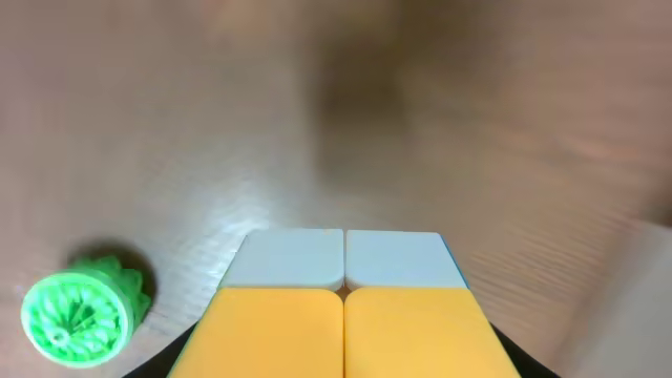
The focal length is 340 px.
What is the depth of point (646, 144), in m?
0.209
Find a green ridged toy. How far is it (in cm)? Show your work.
Position in the image: (74, 316)
Opposite edges: (65, 269), (111, 358)
Size in pixels = √((111 - 65)² + (358 - 269)²) = 100 px
Actual size ≈ 5.3 cm
Distance from the camera = focal length · actual size / size in pixels = 340 · 5.3 / 100 = 18.0 cm
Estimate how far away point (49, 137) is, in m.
0.181
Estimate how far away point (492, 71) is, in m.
0.194
